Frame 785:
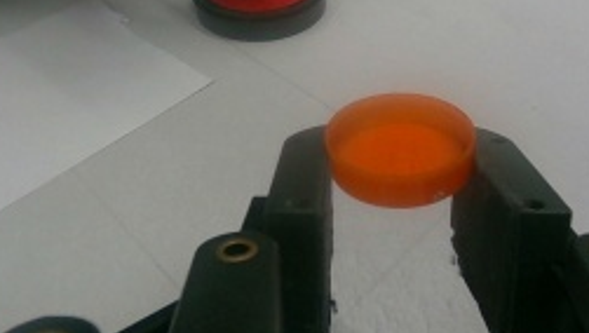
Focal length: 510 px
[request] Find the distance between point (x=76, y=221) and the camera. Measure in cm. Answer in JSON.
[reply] {"estimate_cm": 18.4}
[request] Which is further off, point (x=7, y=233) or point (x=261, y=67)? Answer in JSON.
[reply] {"estimate": "point (x=261, y=67)"}
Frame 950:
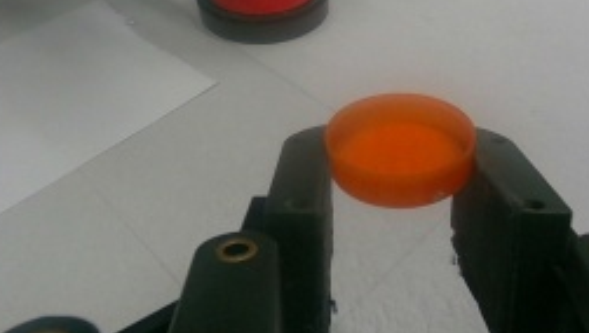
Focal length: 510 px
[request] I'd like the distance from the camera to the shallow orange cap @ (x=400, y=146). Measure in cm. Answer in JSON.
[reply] {"estimate_cm": 9.9}
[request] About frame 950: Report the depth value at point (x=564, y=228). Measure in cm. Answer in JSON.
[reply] {"estimate_cm": 6.8}
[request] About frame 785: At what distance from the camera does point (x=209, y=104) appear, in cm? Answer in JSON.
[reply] {"estimate_cm": 22.0}
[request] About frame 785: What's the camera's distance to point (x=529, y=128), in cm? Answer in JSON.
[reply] {"estimate_cm": 19.9}
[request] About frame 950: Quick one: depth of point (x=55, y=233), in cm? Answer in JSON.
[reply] {"estimate_cm": 18.4}
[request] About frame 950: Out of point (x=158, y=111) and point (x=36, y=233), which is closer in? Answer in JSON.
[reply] {"estimate": "point (x=36, y=233)"}
